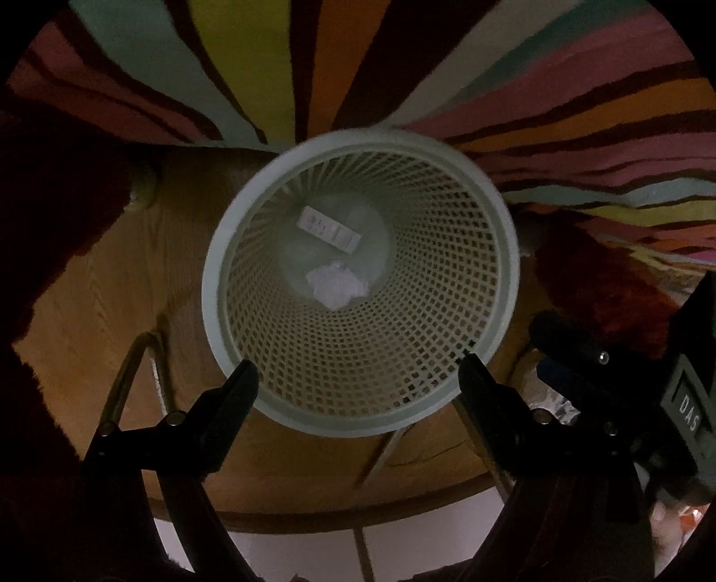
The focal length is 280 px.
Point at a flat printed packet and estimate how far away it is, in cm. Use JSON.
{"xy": [329, 228], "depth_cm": 34.0}
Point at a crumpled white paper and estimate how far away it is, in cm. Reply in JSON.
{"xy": [336, 284], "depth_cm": 37.1}
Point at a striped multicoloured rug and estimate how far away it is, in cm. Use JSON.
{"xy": [313, 67], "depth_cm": 7.8}
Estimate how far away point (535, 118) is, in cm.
8.1
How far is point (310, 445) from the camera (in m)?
0.52
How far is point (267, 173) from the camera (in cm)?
13.9
